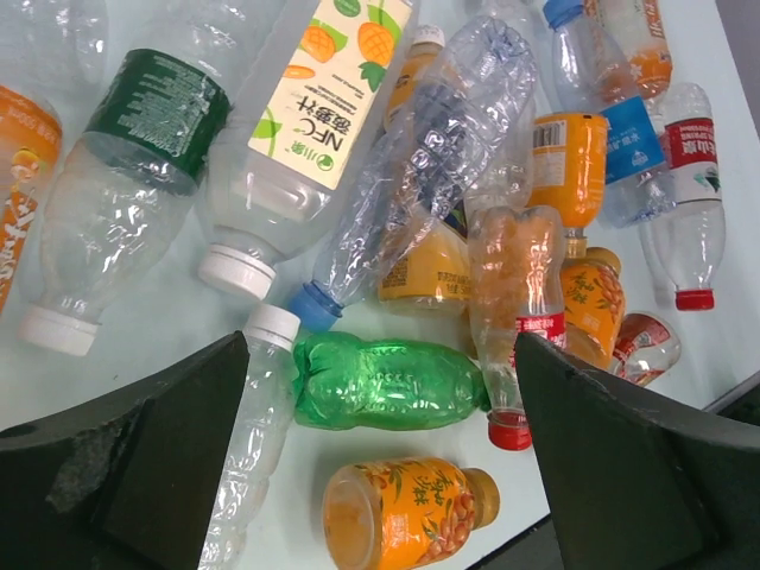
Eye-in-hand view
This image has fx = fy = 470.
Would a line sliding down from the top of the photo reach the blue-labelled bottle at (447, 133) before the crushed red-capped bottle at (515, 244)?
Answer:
yes
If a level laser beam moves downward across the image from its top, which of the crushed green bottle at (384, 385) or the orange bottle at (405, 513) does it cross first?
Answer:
the crushed green bottle
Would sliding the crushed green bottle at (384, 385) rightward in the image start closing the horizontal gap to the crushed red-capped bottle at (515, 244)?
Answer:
yes
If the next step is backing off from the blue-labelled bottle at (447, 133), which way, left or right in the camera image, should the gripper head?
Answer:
left
